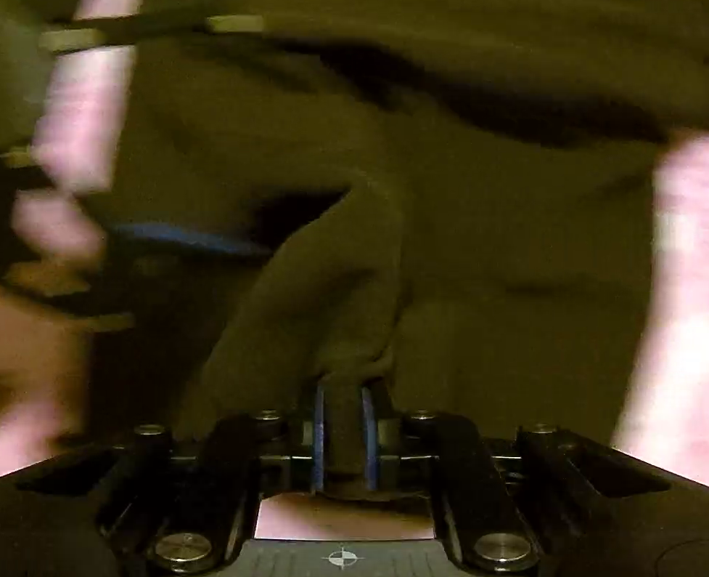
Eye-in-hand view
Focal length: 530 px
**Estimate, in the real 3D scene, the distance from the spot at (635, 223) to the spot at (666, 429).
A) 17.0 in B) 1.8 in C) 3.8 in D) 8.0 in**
C) 3.8 in

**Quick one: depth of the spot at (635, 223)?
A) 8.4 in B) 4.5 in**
A) 8.4 in

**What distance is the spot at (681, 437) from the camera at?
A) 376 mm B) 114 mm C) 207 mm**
C) 207 mm

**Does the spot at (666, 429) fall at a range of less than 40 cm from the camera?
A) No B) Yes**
B) Yes

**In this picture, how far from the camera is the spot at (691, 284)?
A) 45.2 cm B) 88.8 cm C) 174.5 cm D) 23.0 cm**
D) 23.0 cm

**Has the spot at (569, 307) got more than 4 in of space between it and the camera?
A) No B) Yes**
B) Yes

